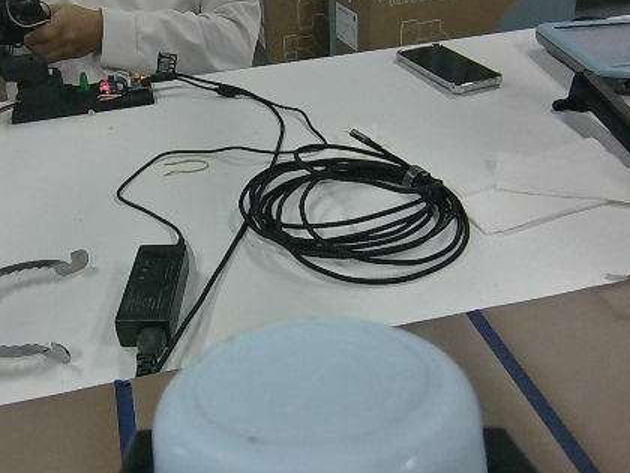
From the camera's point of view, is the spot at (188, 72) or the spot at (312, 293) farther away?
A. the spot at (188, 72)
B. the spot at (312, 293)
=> A.
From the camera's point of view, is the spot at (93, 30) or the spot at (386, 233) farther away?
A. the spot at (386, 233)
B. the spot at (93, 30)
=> B.
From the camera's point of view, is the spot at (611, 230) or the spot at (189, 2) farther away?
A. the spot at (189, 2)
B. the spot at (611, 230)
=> A.
